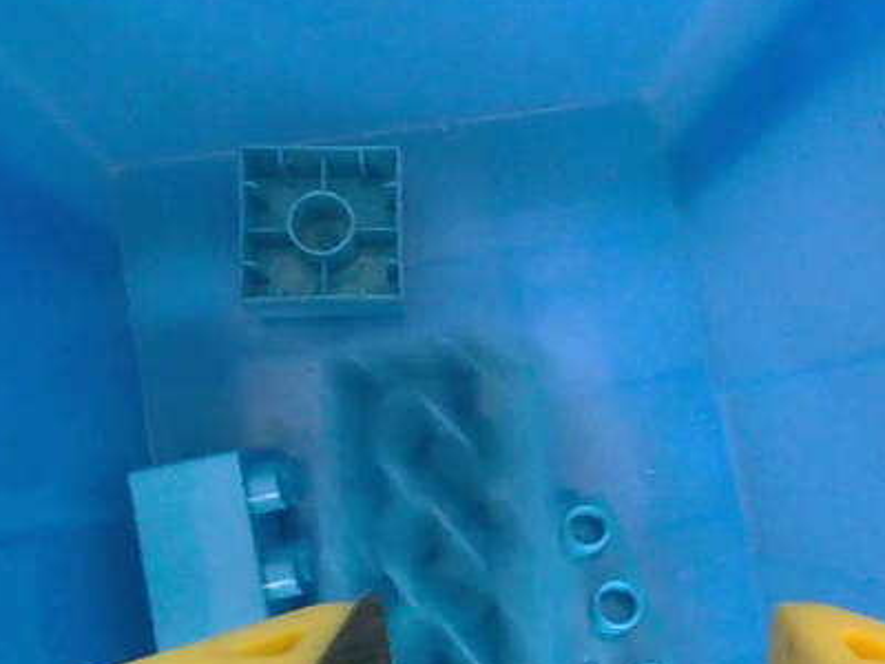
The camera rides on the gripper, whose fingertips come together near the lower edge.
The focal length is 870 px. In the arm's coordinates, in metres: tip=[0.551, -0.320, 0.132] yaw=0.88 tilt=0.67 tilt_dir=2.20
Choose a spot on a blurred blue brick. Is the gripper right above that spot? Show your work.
Blurred blue brick: at (428, 523)
Going straight down, the gripper lands at: (500, 586)
Offset right in the picture ≈ -0.014 m
Offset up in the picture ≈ 0.012 m
Picture right, in the arm's axes = (cos(yaw), sin(yaw)) = (cos(0.88), sin(0.88)) = (0.637, 0.771)
Picture up, in the arm's axes = (-sin(yaw), cos(yaw)) = (-0.771, 0.637)
Move = offset right × picture right + offset up × picture up = -0.014 × (0.637, 0.771) + 0.012 × (-0.771, 0.637) = (-0.018, -0.003) m
New position = tip + move = (0.551, -0.320) + (-0.018, -0.003) = (0.533, -0.323) m
Distance to move = √((-0.018)² + (-0.003)²) = 0.018 m
Lined up (within 0.02 m)? 0.018 < 0.02, so yes
